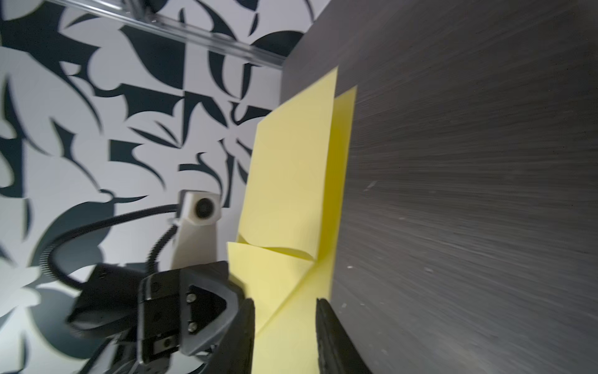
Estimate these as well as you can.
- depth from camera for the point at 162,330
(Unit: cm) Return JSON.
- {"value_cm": 17.7}
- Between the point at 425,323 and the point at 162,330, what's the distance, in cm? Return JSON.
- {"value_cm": 24.0}
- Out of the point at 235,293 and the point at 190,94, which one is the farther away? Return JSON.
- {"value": "point at 190,94"}
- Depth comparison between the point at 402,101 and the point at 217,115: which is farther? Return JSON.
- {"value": "point at 217,115"}
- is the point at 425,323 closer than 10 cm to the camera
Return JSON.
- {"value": false}
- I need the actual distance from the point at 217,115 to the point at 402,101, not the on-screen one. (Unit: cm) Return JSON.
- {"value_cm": 57.4}
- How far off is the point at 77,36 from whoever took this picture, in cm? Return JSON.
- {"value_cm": 54.2}
